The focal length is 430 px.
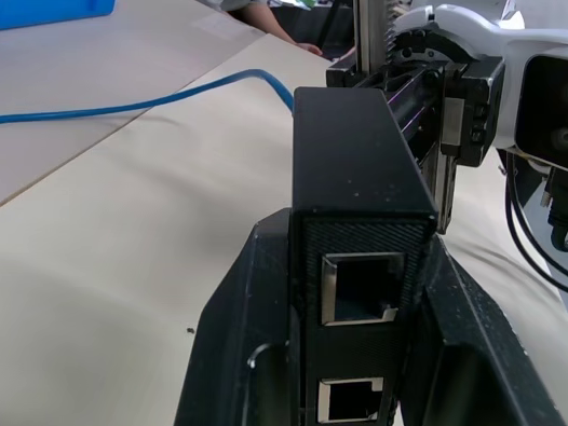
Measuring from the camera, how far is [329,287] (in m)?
0.066

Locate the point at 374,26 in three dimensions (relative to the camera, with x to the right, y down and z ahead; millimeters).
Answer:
(33, -69, 153)

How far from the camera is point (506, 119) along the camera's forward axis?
15.9cm

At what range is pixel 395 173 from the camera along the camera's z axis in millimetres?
69

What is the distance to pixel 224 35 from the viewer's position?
23.60 inches

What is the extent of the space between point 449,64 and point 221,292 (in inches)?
5.08

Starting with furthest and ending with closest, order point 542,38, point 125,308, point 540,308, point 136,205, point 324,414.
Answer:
point 540,308, point 136,205, point 125,308, point 542,38, point 324,414

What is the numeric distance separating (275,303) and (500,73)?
128 millimetres

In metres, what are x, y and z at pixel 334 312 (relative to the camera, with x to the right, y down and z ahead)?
(0.008, 0.016, 0.068)

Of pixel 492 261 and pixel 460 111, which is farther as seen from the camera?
pixel 492 261

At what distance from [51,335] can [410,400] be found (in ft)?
0.561

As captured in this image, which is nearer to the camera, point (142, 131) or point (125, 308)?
point (125, 308)

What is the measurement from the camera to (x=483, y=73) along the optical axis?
141 mm

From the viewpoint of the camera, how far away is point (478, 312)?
2.52 inches

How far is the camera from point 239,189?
31.8 centimetres

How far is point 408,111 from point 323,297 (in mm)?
97

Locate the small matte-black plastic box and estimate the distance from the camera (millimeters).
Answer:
[356,173], 69 millimeters

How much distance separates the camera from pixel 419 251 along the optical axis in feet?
0.208
